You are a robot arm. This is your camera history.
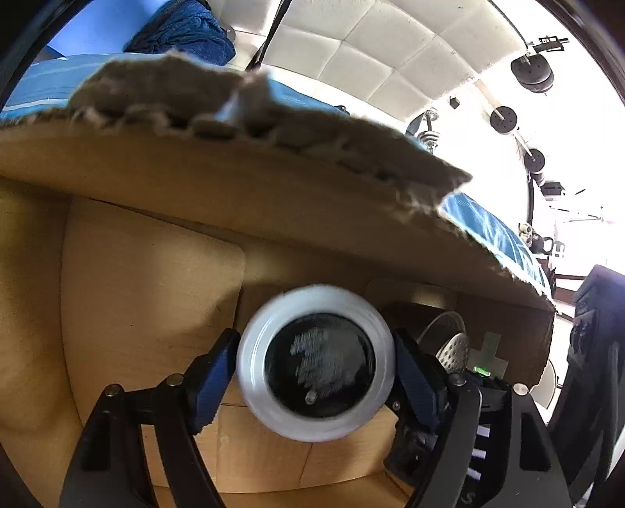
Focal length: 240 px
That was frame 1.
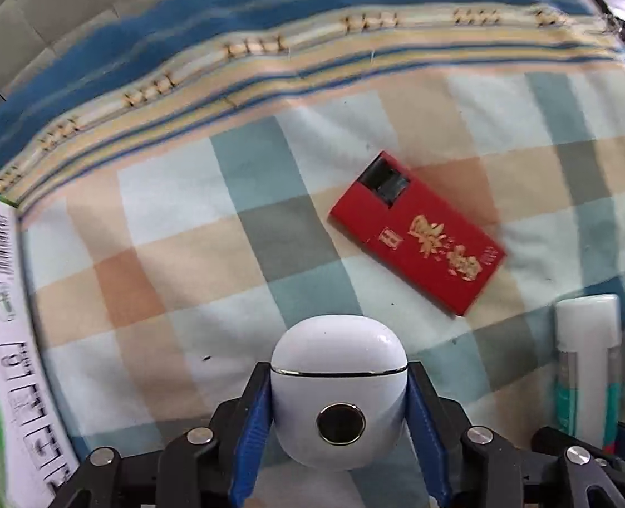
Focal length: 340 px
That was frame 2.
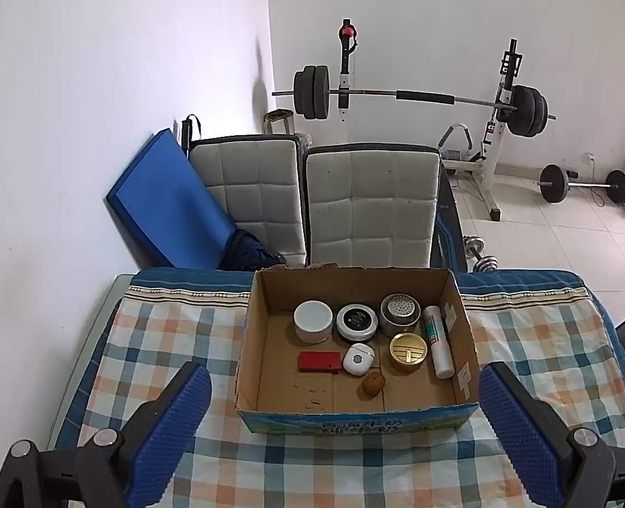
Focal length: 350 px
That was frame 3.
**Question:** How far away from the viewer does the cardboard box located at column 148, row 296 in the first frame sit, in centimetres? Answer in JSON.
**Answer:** {"estimate_cm": 11.3}

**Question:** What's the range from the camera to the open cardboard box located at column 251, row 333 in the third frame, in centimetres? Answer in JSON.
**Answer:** {"estimate_cm": 51.3}

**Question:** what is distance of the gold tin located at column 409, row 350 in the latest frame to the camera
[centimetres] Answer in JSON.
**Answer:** {"estimate_cm": 53.4}

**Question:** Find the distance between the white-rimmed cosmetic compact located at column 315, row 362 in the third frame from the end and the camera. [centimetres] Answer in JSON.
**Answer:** {"estimate_cm": 9.8}

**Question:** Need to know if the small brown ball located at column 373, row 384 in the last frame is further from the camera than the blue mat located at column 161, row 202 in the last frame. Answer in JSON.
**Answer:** {"estimate": false}

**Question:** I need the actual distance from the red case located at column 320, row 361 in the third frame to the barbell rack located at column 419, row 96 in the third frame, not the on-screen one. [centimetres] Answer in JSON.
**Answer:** {"estimate_cm": 174.8}

